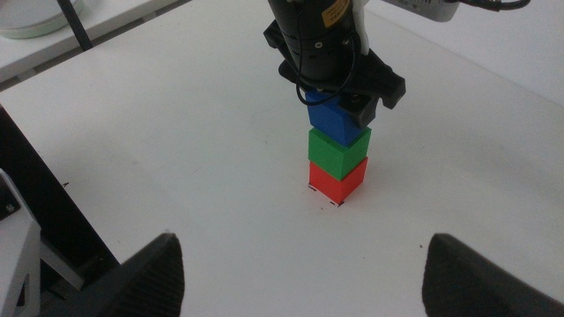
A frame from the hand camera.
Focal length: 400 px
[request] How far must the end effector move forward until its tips are level with the green cube in cm? Answer in JSON.
[reply] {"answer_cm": 30.8}
[request] In order to align with the green cube, should the arm translate left or right? Answer in JSON.
[reply] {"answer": "right"}
